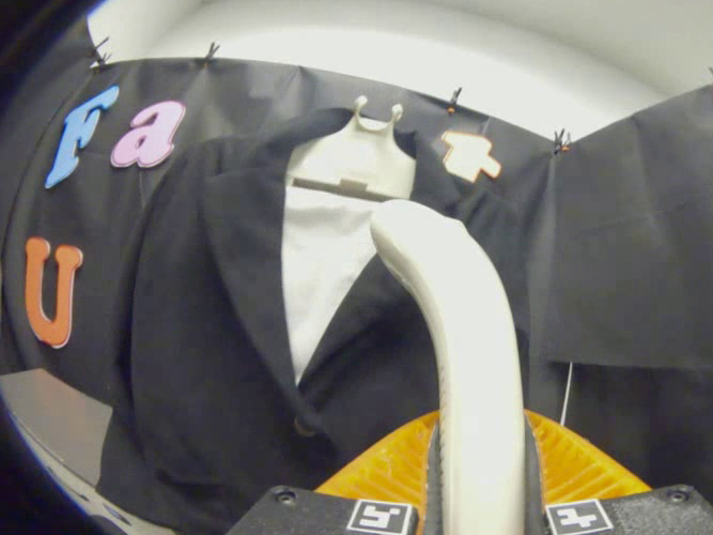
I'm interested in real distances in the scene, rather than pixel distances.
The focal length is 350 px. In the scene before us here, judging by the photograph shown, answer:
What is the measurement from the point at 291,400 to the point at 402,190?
0.239 m

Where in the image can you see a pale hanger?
(356, 164)

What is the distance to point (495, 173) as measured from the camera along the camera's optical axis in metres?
0.872

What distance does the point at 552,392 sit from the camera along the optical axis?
0.745 meters

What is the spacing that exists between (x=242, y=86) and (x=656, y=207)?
1.108 metres

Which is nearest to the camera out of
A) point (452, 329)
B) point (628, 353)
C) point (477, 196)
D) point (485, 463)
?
point (485, 463)

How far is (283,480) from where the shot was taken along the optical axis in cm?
23.2

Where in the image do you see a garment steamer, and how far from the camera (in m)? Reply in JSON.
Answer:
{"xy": [463, 356], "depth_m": 0.108}

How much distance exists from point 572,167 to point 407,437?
97.9 centimetres

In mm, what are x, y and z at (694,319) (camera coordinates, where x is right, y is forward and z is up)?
(561, 368, -106)

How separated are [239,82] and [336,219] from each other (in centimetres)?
81.7

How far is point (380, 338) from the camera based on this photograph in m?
0.281

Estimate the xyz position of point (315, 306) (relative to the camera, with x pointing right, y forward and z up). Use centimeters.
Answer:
(-3.5, 28.5, -3.6)

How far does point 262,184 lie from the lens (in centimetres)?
31.2

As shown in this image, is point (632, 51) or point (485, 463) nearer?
point (485, 463)

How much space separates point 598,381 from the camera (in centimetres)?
65.0

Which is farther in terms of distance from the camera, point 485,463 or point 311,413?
point 311,413

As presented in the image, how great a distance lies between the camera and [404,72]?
0.992 m

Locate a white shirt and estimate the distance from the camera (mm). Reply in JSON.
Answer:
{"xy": [322, 271], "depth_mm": 298}

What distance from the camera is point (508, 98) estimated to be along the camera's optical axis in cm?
102.1

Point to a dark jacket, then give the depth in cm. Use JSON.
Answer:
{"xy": [206, 346], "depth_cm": 26.6}
